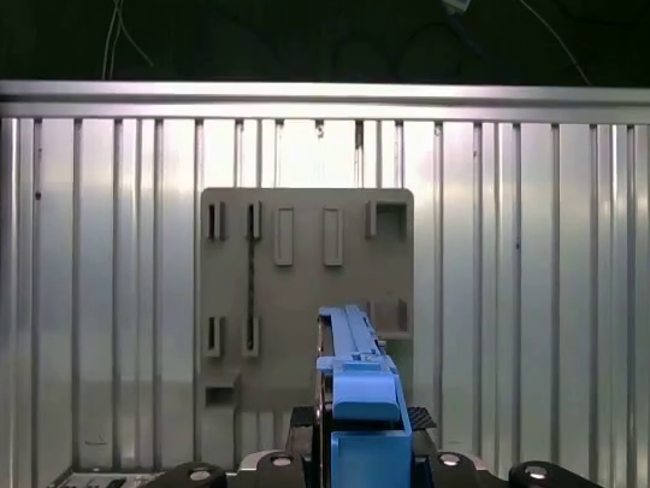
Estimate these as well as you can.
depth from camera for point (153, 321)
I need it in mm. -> 472
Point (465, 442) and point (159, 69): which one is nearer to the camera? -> point (465, 442)
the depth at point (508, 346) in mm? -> 480
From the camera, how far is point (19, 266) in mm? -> 468
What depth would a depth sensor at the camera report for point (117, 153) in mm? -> 476
